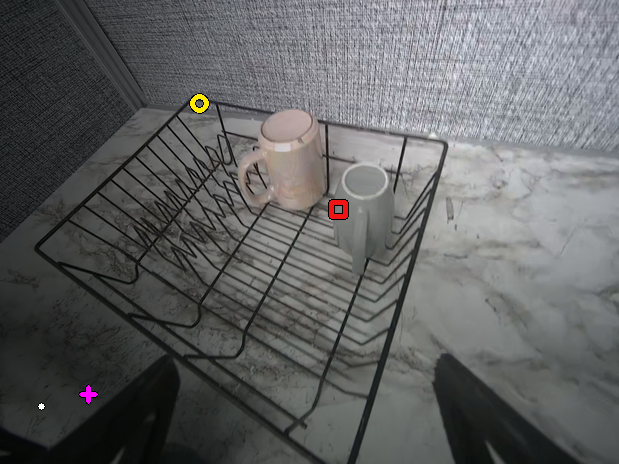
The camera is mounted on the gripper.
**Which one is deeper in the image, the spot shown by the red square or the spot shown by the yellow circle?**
The spot shown by the yellow circle.

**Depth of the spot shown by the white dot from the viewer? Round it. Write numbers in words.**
Thirty-four centimetres.

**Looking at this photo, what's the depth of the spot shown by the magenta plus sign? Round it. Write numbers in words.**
Thirty-four centimetres.

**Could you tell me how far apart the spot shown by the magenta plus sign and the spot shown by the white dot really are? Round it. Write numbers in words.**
Seven centimetres.

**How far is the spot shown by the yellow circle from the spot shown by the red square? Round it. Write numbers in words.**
Fifty-nine centimetres.

